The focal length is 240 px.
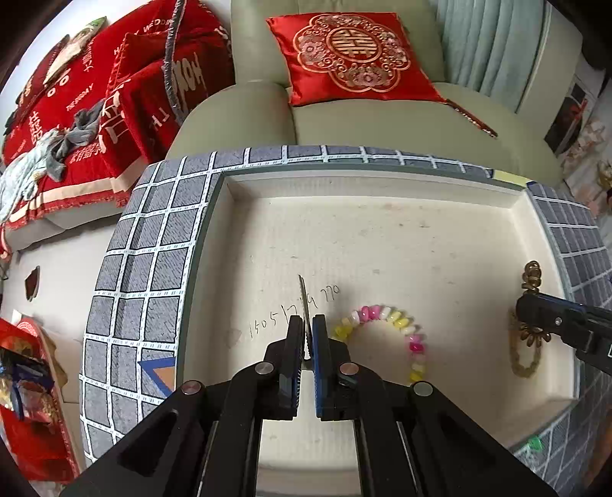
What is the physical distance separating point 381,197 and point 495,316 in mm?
135

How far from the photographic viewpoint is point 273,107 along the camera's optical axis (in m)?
0.426

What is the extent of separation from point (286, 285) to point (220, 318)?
5.0 cm

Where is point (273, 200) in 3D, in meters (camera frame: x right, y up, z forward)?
(-0.029, 0.050, 0.188)

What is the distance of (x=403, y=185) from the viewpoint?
17.4cm

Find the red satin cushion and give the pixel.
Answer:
(352,57)

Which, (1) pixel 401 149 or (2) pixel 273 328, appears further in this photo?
(1) pixel 401 149

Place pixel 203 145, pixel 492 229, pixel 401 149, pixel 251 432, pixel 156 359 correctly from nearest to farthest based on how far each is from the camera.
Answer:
pixel 251 432
pixel 156 359
pixel 492 229
pixel 203 145
pixel 401 149

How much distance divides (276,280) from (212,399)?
0.317 ft

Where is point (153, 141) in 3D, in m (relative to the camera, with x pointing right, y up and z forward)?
(-0.410, 0.317, 0.465)

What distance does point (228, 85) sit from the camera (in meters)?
0.791

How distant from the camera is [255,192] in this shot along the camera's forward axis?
0.604ft

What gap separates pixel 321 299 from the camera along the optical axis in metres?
0.149

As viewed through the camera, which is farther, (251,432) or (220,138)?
(220,138)

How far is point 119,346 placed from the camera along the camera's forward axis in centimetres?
13.9

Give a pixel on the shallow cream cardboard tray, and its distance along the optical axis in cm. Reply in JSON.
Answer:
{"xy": [383, 237], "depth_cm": 16.8}

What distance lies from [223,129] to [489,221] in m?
0.408

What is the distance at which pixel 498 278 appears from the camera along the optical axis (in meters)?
0.148

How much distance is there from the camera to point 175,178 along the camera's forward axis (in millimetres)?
215
